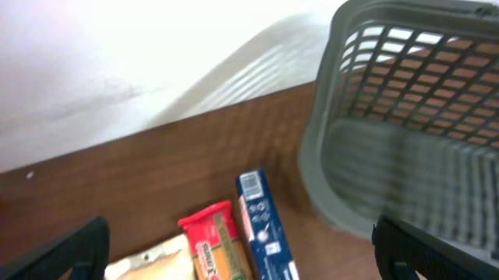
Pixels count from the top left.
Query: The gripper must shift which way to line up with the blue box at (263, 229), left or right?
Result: Right.
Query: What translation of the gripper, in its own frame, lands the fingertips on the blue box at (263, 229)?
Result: 2.2 centimetres to the right, 23.3 centimetres down and 22.8 centimetres forward.
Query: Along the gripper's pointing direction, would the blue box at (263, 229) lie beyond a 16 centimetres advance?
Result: Yep.
